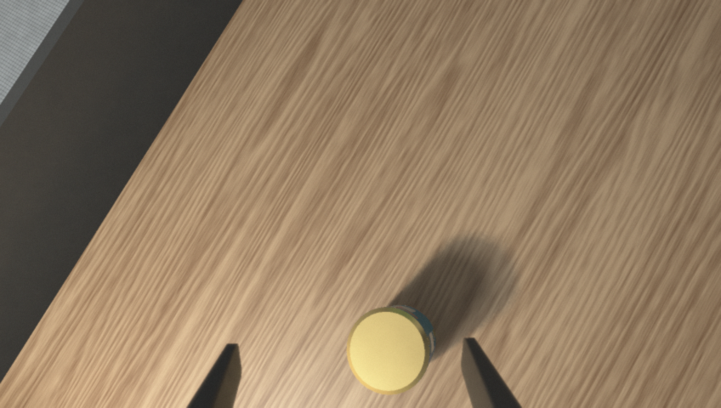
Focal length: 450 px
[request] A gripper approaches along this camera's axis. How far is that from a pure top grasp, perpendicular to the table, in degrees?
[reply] 17
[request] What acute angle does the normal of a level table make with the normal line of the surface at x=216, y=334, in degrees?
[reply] 0
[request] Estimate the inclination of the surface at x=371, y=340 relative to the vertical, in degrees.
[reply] 90
